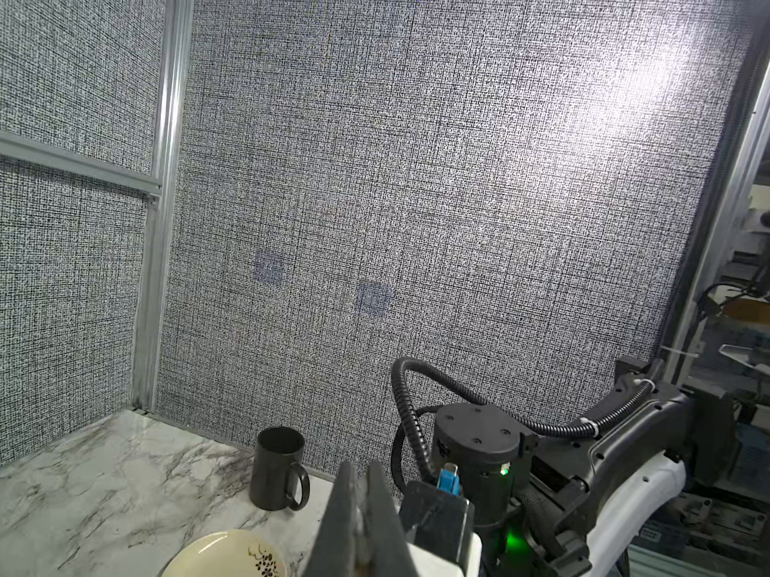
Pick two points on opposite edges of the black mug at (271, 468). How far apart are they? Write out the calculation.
Actual span ≈ 8.0 cm
Opposite edges: (253, 468), (303, 468)
Apparent span = 303 − 253 = 50 px
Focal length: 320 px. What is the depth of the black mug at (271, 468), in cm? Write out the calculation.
Distance = focal length × actual span / apparent span = 320 × 8.0 / 50 = 51.2 cm
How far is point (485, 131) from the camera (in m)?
0.577
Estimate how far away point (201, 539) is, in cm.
43.5
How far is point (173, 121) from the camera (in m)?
0.688
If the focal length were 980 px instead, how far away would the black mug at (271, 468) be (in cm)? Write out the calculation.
Distance = focal length × actual span / apparent span = 980 × 8.0 / 50 = 156.8 cm
